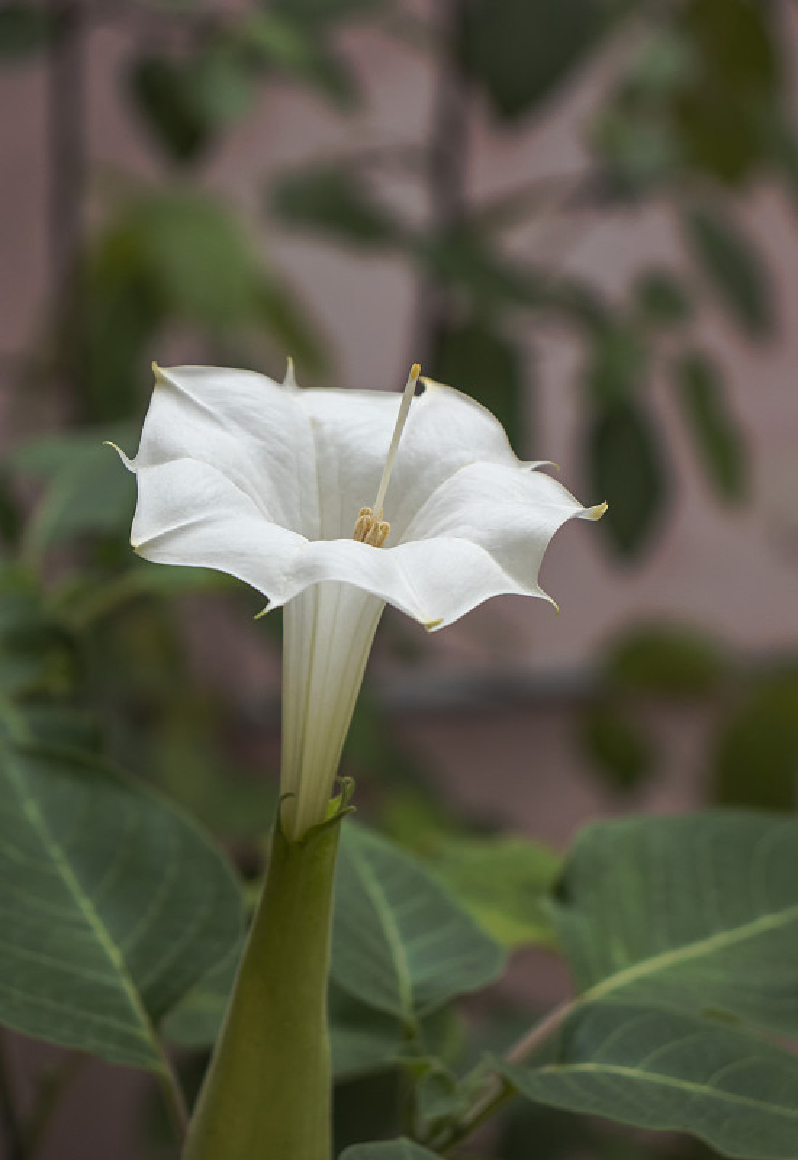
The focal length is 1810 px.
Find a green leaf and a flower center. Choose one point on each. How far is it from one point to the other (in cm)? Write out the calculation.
Green leaf: pixel (402, 933), depth ≈ 42.2 cm
Flower center: pixel (375, 514), depth ≈ 39.1 cm
Difference in the image plane ≈ 9.7 cm
Depth difference = 42.2 - 39.1 = 3.1 cm
Straight-line distance = sqrt(difference in the image plane^2 + depth difference^2) = sqrt(9.7^2 + 3.1^2) = 10.2 cm
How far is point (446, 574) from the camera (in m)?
0.337
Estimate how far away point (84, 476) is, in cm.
55.3
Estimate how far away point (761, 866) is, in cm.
45.0
